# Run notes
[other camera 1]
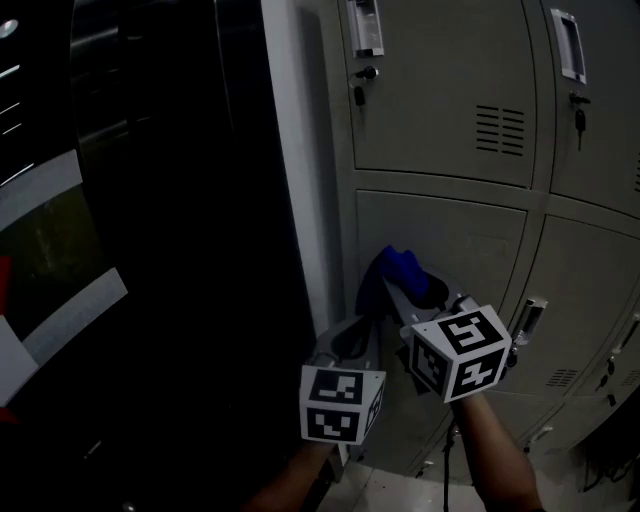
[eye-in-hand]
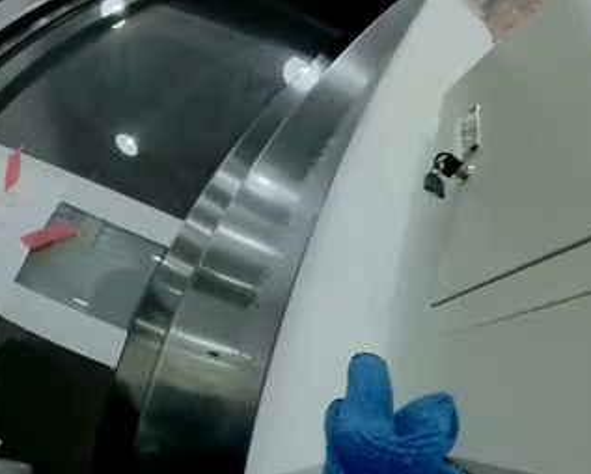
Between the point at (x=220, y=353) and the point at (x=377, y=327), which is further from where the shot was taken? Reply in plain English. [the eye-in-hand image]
The point at (x=377, y=327) is farther.
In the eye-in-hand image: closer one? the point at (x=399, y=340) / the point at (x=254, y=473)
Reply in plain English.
The point at (x=254, y=473) is closest.
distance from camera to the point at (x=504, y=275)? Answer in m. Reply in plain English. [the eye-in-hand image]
About 0.141 m from the camera.
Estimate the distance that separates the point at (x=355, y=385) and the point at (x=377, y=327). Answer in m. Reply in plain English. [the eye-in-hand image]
I'd say 0.190 m.
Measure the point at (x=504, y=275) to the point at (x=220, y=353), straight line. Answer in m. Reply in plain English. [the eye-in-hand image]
~0.199 m
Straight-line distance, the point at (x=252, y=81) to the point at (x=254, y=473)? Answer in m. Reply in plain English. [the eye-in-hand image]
I'd say 0.772 m.
